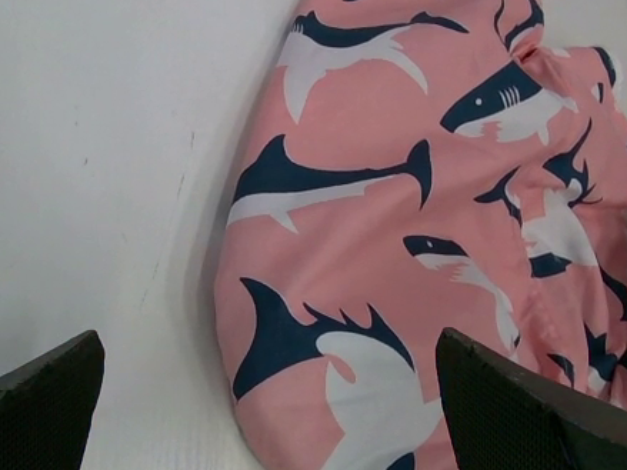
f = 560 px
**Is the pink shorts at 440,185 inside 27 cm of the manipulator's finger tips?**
Yes

